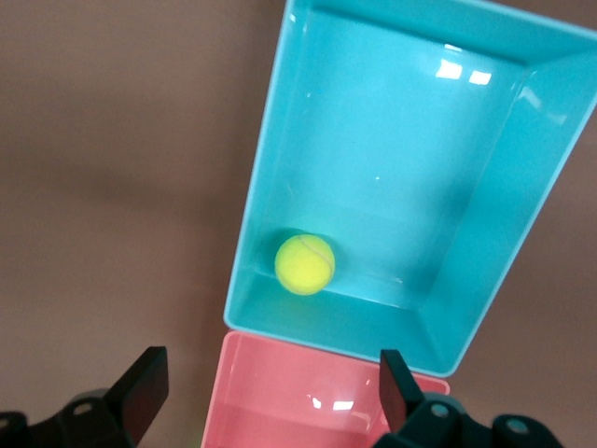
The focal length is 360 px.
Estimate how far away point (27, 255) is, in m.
0.463
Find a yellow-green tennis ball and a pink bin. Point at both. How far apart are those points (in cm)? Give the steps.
Yellow-green tennis ball: pixel (305, 263), depth ≈ 38.7 cm
Pink bin: pixel (283, 394), depth ≈ 52.3 cm
Offset across the image ≈ 20.7 cm
Depth offset = 52.3 - 38.7 = 13.6 cm
Distance = √(offset across the image² + depth offset²) = √(20.7² + 13.6²) = 24.8 cm
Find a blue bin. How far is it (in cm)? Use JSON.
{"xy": [423, 120], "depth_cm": 38.6}
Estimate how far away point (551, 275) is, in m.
0.440
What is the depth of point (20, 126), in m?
0.404
